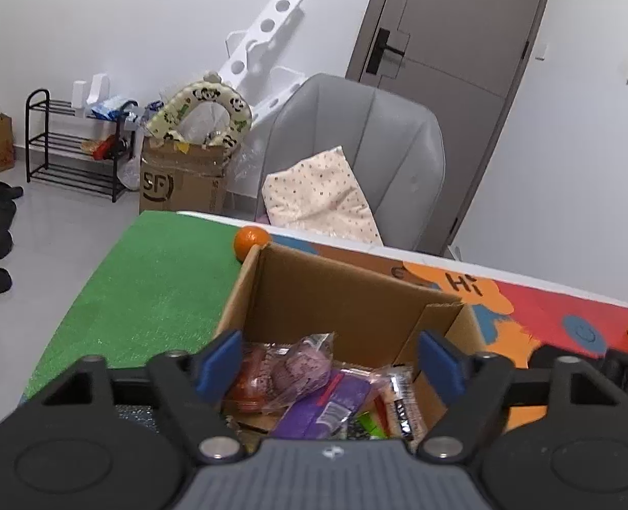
**Please tell me whether point (528,258) or the colourful table mat at (161,272) is farther from the camera.**
point (528,258)

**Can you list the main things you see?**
I see an open cardboard box of packaged items, an orange round object, a table with a colourful covering, a grey chair with a spotted cream cloth on it, a black rack, another cardboard box with a patterned ring on top, a white structure with round holes and a grey door.

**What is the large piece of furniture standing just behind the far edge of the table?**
It is a grey chair with a rounded, padded back.

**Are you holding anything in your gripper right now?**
No, my gripper's jaws are open and nothing appears to be held between them.

